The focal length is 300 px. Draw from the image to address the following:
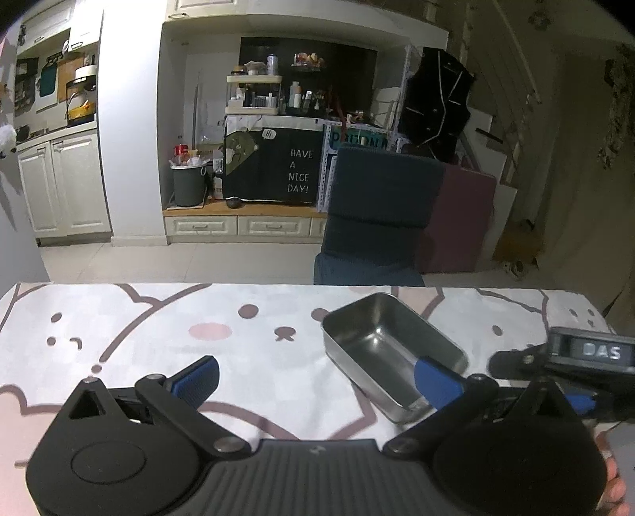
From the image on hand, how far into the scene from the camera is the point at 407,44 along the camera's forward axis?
4.183 ft

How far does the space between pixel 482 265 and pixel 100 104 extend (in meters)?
3.07

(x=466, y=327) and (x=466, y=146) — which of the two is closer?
(x=466, y=327)

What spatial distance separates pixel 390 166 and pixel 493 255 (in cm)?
194.3

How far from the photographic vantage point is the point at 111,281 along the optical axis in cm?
148.9

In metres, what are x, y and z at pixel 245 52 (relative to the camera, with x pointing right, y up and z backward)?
(-0.490, 1.636, -1.508)

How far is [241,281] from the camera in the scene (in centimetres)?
163.1

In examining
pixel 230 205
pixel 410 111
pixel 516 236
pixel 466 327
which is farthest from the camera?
pixel 516 236

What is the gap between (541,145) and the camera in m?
2.00

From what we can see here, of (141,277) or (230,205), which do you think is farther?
(230,205)

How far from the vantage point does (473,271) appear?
6.972 ft

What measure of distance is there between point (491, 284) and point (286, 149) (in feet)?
5.83

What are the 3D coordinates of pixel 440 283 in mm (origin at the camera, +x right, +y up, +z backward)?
(851, 48, -1918)

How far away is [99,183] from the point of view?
1.53m

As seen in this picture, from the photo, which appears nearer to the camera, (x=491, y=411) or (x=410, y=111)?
(x=491, y=411)

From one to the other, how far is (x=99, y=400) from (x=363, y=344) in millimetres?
291

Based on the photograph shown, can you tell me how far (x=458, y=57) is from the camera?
1298 mm

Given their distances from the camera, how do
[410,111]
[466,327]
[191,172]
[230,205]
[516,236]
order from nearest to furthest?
1. [466,327]
2. [410,111]
3. [191,172]
4. [230,205]
5. [516,236]

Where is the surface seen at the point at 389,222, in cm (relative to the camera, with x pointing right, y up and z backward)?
(26.4, 24.5, -103.2)

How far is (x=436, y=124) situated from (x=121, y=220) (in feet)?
7.17

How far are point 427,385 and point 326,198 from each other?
1877 millimetres

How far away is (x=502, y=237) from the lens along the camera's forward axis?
7.377 ft

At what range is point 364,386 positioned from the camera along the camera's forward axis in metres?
0.26
